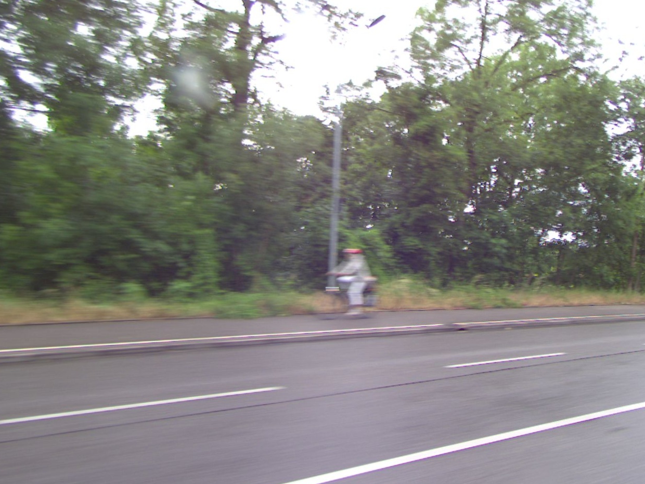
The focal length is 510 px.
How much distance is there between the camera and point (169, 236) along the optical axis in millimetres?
14110

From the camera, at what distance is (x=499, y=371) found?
7.28 meters

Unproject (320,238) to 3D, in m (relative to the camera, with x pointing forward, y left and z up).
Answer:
(17.55, 0.05, 0.11)

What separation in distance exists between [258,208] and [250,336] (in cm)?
702

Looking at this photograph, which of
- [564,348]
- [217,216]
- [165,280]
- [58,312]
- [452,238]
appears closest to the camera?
[564,348]

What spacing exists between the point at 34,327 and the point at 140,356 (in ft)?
10.8

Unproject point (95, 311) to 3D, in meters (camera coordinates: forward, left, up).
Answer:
(11.51, 5.00, -1.50)

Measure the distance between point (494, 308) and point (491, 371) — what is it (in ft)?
30.9

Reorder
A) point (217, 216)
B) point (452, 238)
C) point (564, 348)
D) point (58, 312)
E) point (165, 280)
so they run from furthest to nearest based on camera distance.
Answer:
point (452, 238) → point (217, 216) → point (165, 280) → point (58, 312) → point (564, 348)

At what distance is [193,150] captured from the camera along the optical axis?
17933mm

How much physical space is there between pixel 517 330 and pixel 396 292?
4.57 metres

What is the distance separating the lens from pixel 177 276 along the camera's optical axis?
49.9 feet

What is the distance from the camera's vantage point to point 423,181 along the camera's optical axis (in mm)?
18830

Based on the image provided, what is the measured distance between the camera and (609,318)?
15.9 metres

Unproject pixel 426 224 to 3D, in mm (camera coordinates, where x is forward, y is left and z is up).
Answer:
(19277, -3931, 638)

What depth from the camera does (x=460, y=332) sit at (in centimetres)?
1168

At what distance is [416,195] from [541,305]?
234 inches

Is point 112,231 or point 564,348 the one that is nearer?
point 564,348

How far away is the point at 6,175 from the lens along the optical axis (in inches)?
548

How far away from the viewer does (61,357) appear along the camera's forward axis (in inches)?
324

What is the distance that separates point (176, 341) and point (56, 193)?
569cm

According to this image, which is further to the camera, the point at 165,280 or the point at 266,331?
the point at 165,280

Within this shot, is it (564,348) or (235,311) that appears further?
(235,311)
